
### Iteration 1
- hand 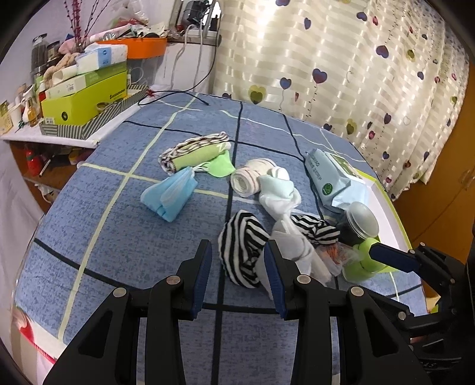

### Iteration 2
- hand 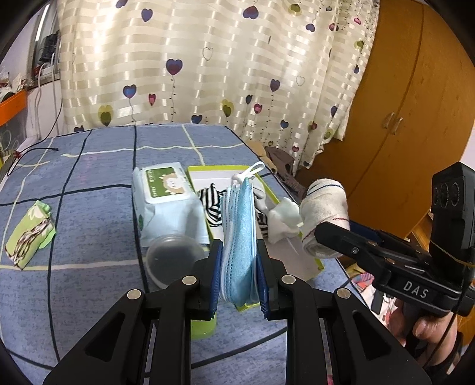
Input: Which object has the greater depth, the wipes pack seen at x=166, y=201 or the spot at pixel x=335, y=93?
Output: the spot at pixel x=335, y=93
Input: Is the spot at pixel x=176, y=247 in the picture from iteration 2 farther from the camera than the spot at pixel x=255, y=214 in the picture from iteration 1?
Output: no
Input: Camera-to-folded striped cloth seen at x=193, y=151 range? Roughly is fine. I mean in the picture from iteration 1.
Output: approx. 26 centimeters
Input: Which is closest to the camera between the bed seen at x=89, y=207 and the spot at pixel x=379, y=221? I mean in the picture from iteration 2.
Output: the bed seen at x=89, y=207
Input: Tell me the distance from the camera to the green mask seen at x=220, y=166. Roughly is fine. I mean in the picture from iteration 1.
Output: approx. 31 centimeters
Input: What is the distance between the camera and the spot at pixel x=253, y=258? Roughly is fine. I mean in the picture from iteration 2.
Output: approx. 10 centimeters
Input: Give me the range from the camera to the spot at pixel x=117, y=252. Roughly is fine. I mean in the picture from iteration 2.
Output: approx. 22 centimeters
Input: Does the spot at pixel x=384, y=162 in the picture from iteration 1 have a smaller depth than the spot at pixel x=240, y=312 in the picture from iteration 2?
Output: no
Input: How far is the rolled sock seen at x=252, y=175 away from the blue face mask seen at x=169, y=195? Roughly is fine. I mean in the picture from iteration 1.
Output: approx. 12 centimeters
